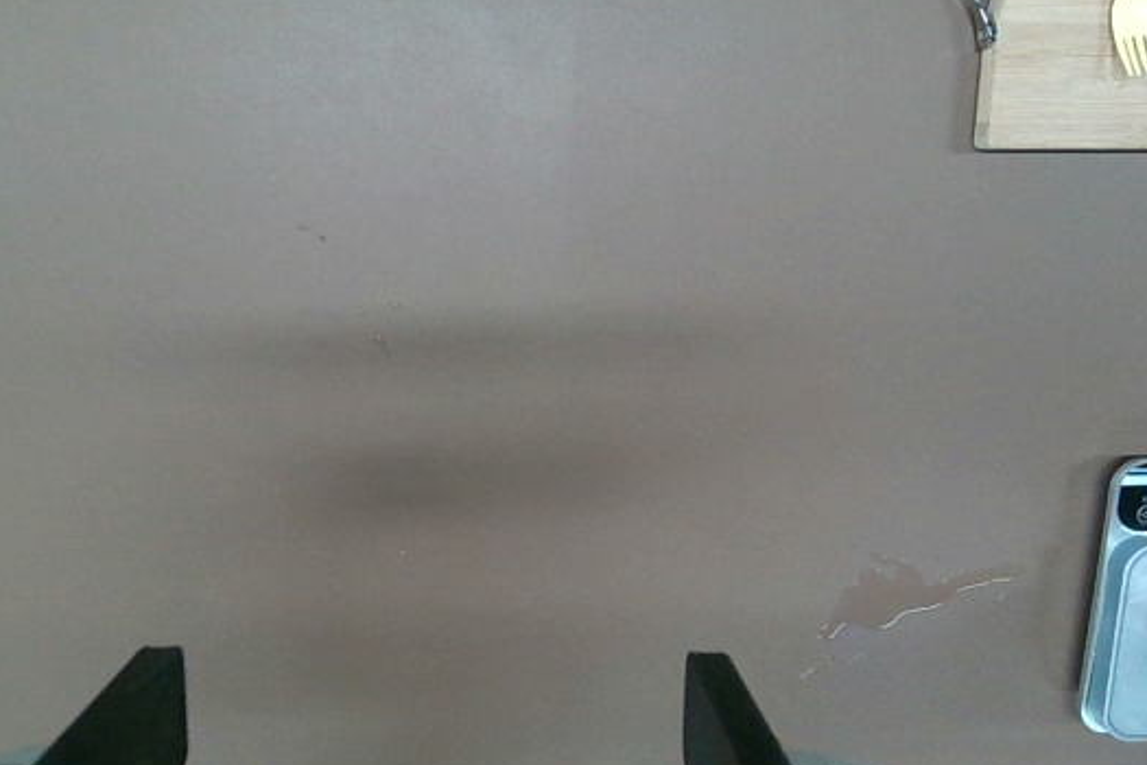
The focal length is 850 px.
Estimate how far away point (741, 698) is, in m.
0.131
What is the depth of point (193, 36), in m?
0.500
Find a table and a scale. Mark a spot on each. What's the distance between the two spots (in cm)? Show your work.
Table: pixel (444, 145), depth ~ 51.7 cm
Scale: pixel (1137, 591), depth ~ 55.5 cm
Offset in the image plane ~ 53.7 cm
Depth offset = 55.5 - 51.7 = 3.8 cm
Straight-line distance = sqrt(offset in the image plane**2 + depth offset**2) = sqrt(53.7**2 + 3.8**2) = 53.8 cm
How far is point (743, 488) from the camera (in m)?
0.569
